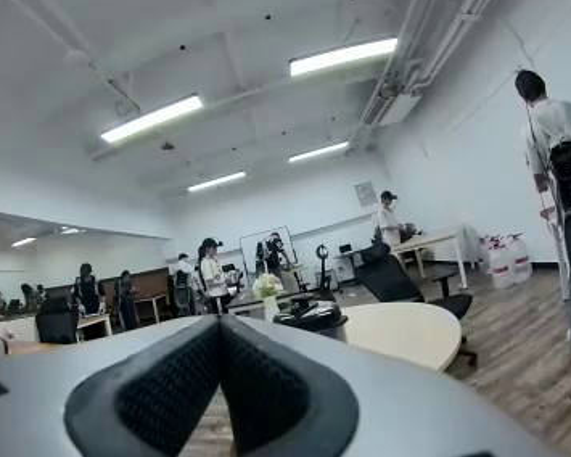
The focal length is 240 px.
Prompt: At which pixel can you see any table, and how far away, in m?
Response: (x=402, y=332), 1.01 metres

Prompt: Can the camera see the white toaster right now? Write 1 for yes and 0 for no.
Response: 0

